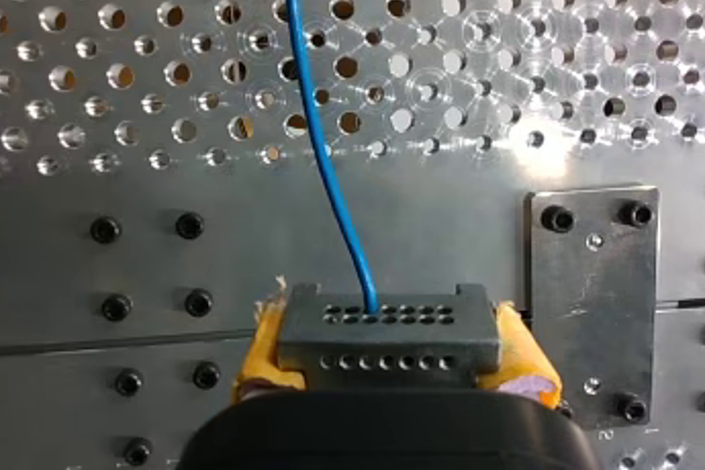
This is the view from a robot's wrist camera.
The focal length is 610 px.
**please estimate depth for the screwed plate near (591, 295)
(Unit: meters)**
0.245 meters.

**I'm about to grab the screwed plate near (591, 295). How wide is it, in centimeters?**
5.2 centimeters.

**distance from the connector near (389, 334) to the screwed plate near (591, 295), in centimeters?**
15.6 centimeters.

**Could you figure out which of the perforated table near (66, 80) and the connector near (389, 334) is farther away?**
The perforated table.

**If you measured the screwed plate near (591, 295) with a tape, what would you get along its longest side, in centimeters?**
10.0 centimeters.

